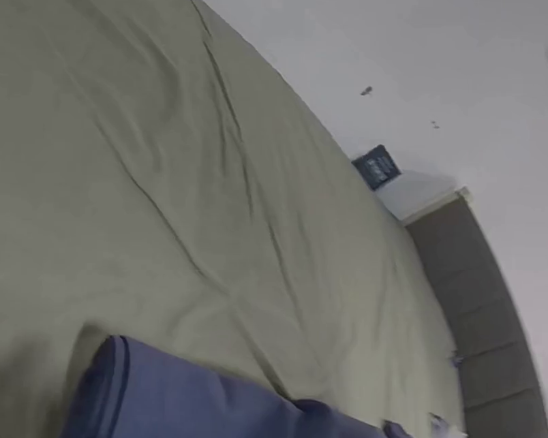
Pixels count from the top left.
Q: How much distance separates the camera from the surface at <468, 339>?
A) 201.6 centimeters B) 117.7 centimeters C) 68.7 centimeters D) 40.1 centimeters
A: B)
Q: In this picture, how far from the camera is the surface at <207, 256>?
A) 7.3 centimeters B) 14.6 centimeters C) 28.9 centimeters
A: C)
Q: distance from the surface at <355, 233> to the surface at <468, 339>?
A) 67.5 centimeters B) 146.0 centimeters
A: A)
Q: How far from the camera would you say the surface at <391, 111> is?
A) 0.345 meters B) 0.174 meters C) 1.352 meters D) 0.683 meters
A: C)
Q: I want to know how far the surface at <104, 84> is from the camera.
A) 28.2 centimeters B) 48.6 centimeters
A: A)
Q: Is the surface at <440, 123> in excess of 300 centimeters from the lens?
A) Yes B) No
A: B)
